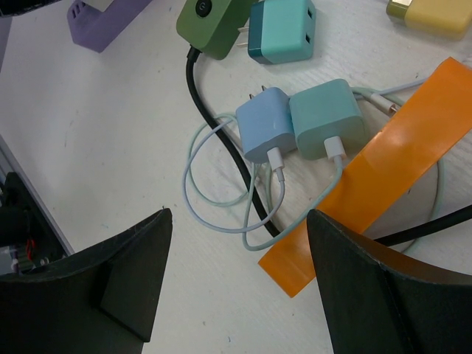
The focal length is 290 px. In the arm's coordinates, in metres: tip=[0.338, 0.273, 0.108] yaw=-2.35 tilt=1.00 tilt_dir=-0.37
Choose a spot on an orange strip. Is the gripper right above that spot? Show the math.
Orange strip: pixel (435, 118)
Spot straight below the gripper: (304, 205)
Gap right in the picture ≈ 0.086 m
Gap up in the picture ≈ 0.048 m
Picture right, in the arm's axes = (cos(yaw), sin(yaw)) = (cos(-2.35), sin(-2.35)) = (-0.703, -0.711)
Picture up, in the arm's axes = (-sin(yaw), cos(yaw)) = (0.711, -0.703)
Move = gap right × picture right + gap up × picture up = 0.086 × (-0.703, -0.711) + 0.048 × (0.711, -0.703) = (-0.026, -0.095) m
New position = tip + move = (0.338, 0.273) + (-0.026, -0.095) = (0.312, 0.178) m
Length of the move = √((-0.026)² + (-0.095)²) = 0.098 m
Lined up (within 0.02 m)? 0.098 ≥ 0.02, so no
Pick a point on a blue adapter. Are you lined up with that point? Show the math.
Blue adapter: pixel (281, 23)
Spot straight below the gripper: (304, 205)
Gap right in the picture ≈ -0.005 m
Gap up in the picture ≈ 0.130 m
Picture right, in the arm's axes = (cos(yaw), sin(yaw)) = (cos(-2.35), sin(-2.35)) = (-0.703, -0.711)
Picture up, in the arm's axes = (-sin(yaw), cos(yaw)) = (0.711, -0.703)
Move = gap right × picture right + gap up × picture up = -0.005 × (-0.703, -0.711) + 0.130 × (0.711, -0.703) = (0.096, -0.088) m
New position = tip + move = (0.338, 0.273) + (0.096, -0.088) = (0.434, 0.185) m
Length of the move = √(0.096² + (-0.088)²) = 0.130 m
Lined up (within 0.02 m)? 0.130 ≥ 0.02, so no
